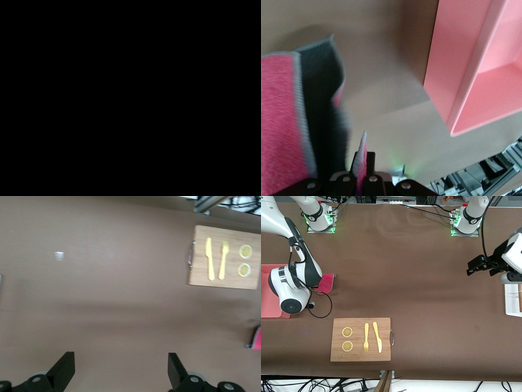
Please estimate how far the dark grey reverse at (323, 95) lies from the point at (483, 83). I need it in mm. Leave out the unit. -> 303
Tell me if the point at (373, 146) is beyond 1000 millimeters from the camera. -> No
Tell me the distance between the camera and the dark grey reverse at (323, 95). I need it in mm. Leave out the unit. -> 215
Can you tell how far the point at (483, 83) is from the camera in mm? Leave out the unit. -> 388
